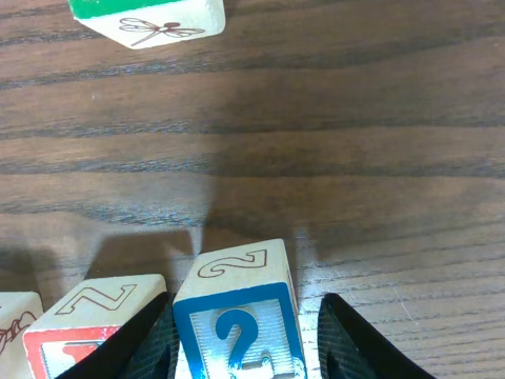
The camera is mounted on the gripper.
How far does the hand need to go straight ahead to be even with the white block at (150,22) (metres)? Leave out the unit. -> 0.019
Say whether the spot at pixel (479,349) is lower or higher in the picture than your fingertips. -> Lower
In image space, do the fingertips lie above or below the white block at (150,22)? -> Below
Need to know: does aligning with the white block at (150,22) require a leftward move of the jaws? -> Yes
